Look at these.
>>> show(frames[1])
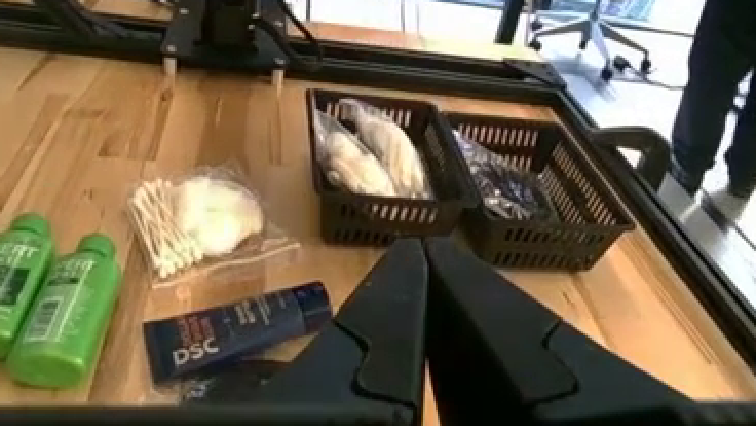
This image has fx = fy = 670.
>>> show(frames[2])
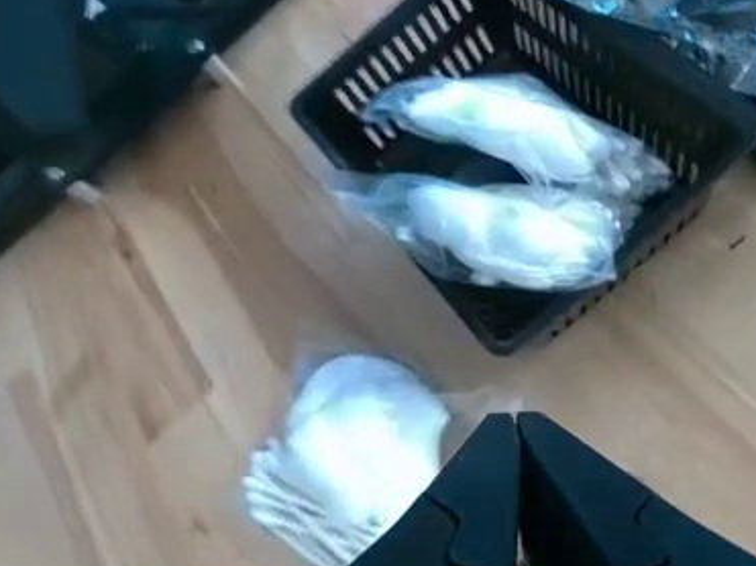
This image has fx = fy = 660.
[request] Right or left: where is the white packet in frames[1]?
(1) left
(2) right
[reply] (1) left
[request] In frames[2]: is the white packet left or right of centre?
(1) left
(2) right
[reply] (2) right
